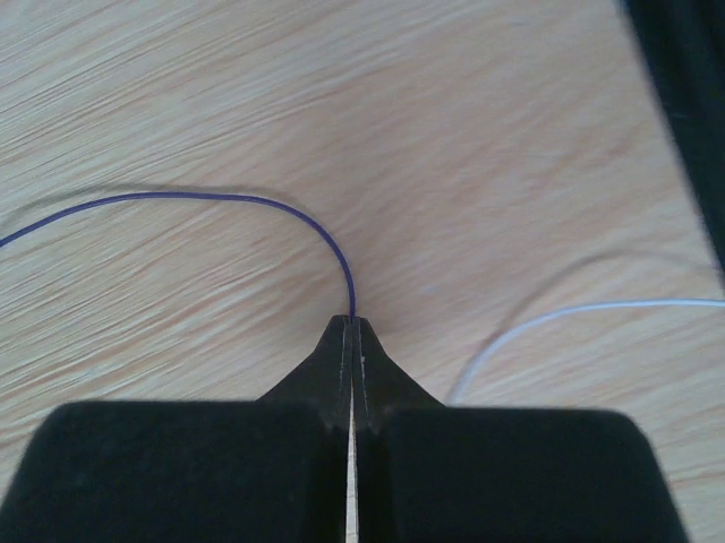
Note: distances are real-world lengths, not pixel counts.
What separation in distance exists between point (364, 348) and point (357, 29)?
0.323 ft

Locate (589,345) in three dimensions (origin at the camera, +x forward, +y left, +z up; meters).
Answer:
(0.157, -0.080, -0.025)

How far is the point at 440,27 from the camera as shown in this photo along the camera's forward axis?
138 millimetres

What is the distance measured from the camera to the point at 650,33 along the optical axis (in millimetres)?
141

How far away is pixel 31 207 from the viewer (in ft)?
0.476

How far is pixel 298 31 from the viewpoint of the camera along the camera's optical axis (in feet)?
0.449

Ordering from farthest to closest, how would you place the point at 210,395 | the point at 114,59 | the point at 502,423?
1. the point at 210,395
2. the point at 114,59
3. the point at 502,423

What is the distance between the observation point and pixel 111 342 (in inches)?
6.07

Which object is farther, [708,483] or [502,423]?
[708,483]

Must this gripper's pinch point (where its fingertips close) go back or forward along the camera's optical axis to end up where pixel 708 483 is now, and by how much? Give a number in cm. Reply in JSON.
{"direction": "forward", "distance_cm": 1.9}

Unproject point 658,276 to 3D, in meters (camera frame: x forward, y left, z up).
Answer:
(0.153, -0.102, -0.001)

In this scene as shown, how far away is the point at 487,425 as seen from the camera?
3.3 cm

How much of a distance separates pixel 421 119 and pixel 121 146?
9.7cm

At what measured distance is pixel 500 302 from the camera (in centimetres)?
15.4

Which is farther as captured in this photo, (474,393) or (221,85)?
(474,393)

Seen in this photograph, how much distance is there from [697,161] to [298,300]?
143mm

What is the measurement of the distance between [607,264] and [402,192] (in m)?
0.075

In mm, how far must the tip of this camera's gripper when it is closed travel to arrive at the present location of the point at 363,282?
16

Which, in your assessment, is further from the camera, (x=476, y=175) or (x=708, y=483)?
(x=708, y=483)

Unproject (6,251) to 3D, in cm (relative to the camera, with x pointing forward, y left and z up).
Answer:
(14.8, 12.1, 0.8)

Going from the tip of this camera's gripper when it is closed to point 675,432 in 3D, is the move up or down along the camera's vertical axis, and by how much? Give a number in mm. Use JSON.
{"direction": "down", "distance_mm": 41}

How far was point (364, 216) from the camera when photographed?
14.8 cm

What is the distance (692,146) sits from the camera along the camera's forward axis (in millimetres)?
148

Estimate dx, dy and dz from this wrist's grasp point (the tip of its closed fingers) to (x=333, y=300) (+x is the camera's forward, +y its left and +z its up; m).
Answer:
(0.004, 0.005, 0.009)

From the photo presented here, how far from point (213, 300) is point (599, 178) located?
0.136 metres

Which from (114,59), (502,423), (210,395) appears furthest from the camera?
(210,395)

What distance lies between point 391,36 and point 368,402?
0.373 feet
